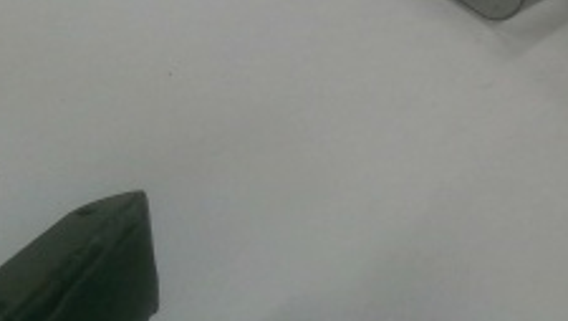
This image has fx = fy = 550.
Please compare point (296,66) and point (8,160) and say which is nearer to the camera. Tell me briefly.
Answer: Point (8,160) sits closer.
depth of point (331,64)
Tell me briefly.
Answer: 0.217 m, roughly.
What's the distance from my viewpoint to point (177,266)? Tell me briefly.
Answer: Estimated at 0.154 m.
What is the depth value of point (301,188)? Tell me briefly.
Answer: It's roughly 0.175 m from the lens.
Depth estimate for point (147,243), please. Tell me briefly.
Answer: That's 0.089 m.
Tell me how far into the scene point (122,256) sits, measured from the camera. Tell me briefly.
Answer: It's roughly 0.081 m from the lens.
